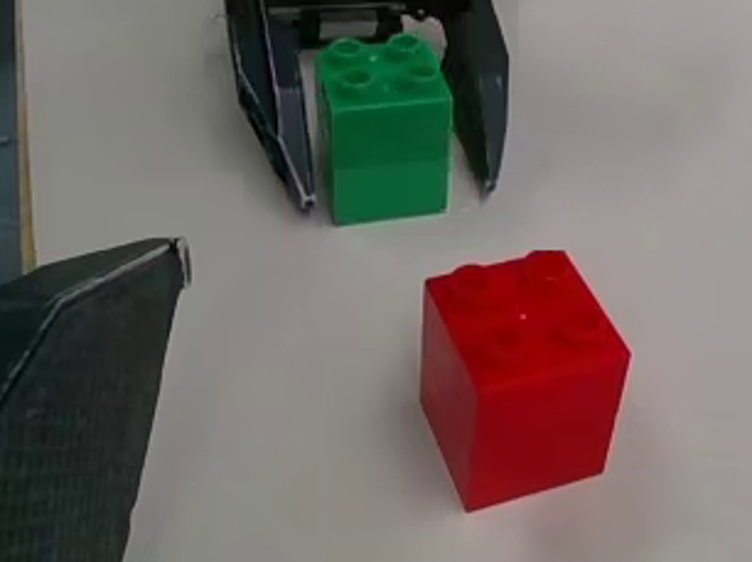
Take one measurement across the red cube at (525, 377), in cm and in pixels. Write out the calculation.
Physical size ≈ 4.7 cm
Opposite edges: (492, 262), (557, 486)
Apparent size = √((557 - 492)² + (486 - 262)²) = 233 px
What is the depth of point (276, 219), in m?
0.258
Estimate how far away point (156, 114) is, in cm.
29.3
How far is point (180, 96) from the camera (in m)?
0.301
